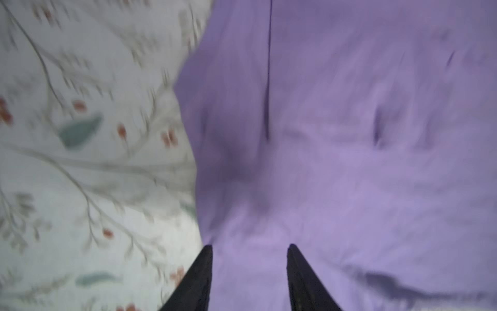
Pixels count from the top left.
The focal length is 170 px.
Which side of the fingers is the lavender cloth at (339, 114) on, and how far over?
right by 2.8 in
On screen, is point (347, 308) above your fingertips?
no
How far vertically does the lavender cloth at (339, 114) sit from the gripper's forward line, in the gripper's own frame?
up by 2.1 in
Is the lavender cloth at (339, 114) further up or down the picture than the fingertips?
up
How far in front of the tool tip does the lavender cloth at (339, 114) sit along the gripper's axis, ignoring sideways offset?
2.8 in
